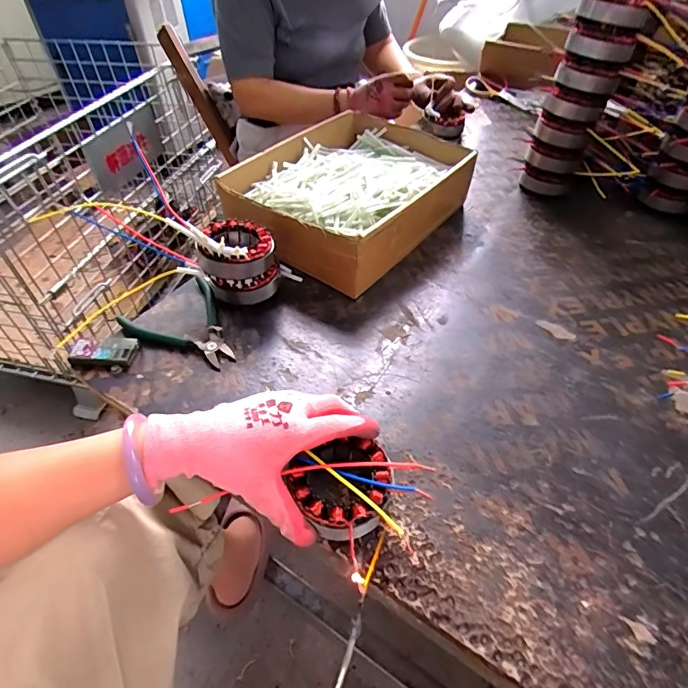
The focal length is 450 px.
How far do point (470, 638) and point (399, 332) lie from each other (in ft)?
1.00

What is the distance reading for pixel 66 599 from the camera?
329 millimetres

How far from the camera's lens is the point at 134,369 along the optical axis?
48.7 cm

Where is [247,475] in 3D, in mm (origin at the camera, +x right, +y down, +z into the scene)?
(-73, 99, 337)

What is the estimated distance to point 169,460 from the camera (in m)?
0.32

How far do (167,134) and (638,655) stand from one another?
137.5 centimetres

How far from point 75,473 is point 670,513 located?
18.71 inches

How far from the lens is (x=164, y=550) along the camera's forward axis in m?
0.40

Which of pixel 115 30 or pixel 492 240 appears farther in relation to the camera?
pixel 115 30

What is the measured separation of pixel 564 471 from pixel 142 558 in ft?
1.25

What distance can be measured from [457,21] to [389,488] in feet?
4.55

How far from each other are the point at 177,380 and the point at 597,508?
16.57 inches

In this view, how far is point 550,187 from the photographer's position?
72.2 centimetres

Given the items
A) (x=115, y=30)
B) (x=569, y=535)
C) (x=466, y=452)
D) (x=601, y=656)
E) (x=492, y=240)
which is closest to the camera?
(x=601, y=656)

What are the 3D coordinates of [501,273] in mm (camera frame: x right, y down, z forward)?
(214, -95, 604)

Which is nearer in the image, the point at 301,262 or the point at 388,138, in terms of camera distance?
the point at 301,262

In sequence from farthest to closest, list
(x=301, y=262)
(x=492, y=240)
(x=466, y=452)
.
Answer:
(x=492, y=240), (x=301, y=262), (x=466, y=452)

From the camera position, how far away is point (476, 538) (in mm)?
368

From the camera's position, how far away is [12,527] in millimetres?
301

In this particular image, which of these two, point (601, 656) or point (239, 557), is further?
point (239, 557)

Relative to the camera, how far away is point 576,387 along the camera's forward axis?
0.48 metres

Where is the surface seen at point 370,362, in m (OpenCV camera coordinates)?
(0.029, 0.021, 0.495)

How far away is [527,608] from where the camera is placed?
1.087ft
